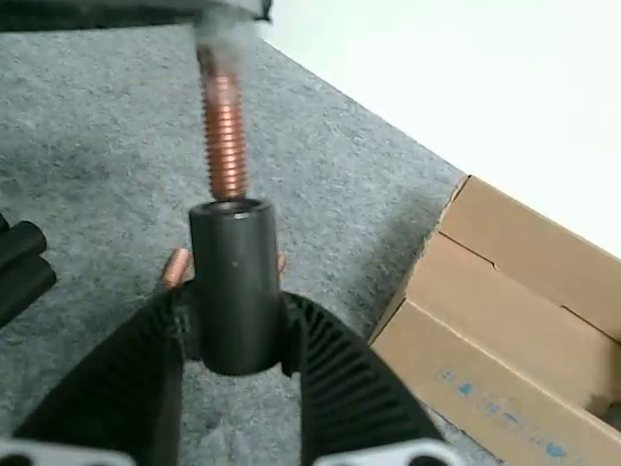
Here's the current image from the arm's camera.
measured distance the cardboard box near (500, 330) to the copper bolt near (218, 78): 10.8 inches
the dark cylindrical metal sleeve near (239, 306) span: 1.5 inches
the dark cylindrical metal sleeve near (239, 306) grip opening: 0.8 inches
